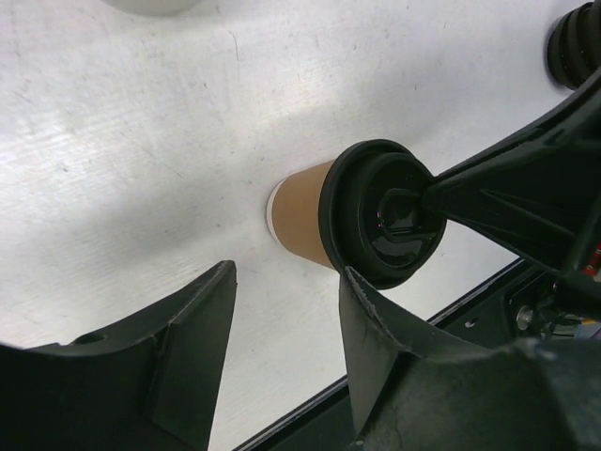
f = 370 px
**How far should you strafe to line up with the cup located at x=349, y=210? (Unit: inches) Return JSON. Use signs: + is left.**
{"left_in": -1.2}

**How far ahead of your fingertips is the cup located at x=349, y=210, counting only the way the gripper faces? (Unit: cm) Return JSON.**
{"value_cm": 5.2}

